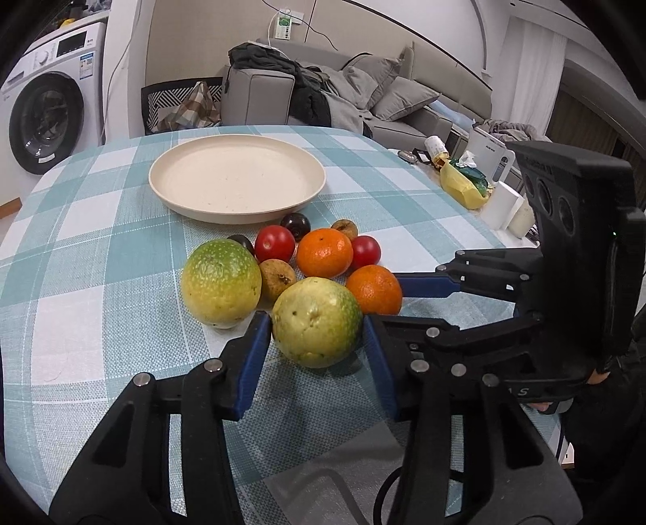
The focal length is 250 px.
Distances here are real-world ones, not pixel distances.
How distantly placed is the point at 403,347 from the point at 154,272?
173mm

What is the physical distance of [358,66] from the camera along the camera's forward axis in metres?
1.16

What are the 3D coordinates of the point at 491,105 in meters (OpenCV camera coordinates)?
(2.325, -1.963, 2.243)

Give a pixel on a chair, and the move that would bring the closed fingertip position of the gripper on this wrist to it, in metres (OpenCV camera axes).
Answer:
[181, 104], offset (-0.774, -0.889, 0.957)

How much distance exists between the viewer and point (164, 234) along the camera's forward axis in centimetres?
18.8

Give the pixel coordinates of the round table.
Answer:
(80, 225)

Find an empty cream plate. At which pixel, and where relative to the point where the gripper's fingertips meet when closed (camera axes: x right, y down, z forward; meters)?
(237, 146), offset (-0.109, -0.183, 0.181)

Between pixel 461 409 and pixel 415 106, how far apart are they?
5.380ft

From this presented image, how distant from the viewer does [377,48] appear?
4.538ft

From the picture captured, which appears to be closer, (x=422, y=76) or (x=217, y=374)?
(x=217, y=374)

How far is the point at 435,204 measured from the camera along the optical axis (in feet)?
1.13

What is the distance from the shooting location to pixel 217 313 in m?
0.12

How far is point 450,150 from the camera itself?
4.614ft

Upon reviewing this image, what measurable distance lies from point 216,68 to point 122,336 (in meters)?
1.63

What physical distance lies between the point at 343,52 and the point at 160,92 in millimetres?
1243

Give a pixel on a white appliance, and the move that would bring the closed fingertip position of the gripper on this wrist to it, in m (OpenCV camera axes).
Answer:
(490, 155), offset (0.605, -0.373, 0.525)

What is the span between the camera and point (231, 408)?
6.2 centimetres

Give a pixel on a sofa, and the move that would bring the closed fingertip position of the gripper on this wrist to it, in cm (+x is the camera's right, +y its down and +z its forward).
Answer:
(362, 93), offset (25.0, -89.7, 99.2)

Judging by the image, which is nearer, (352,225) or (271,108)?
(352,225)

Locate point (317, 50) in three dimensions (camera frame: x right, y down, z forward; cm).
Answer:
(0.8, -132.7, 122.8)

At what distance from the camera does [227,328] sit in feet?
0.43

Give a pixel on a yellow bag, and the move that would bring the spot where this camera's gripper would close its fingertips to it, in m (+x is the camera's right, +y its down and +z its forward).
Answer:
(460, 183), offset (0.388, -0.223, 0.441)

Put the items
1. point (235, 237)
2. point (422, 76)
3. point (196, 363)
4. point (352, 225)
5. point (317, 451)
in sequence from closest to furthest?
point (317, 451)
point (196, 363)
point (235, 237)
point (352, 225)
point (422, 76)
